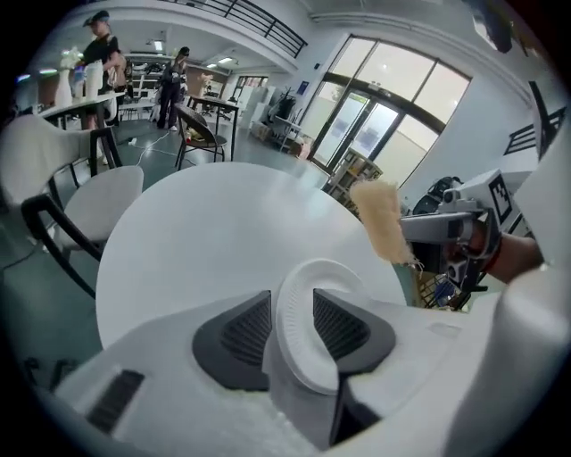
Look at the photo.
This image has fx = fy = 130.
<question>Let me know the depth of the spot at (343, 175). (Unit: m) No need to be exact. Return JSON.</question>
<answer>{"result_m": 2.2}</answer>
<question>Guess how far the spot at (329, 163) is from the lens. (Unit: m) No need to be exact. Return JSON.</question>
<answer>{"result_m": 3.6}</answer>
<question>Report the point-to-point distance between the spot at (329, 163) and the spot at (229, 116). (Unit: m) No need to be exact. Return JSON.</question>
<answer>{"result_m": 3.3}</answer>
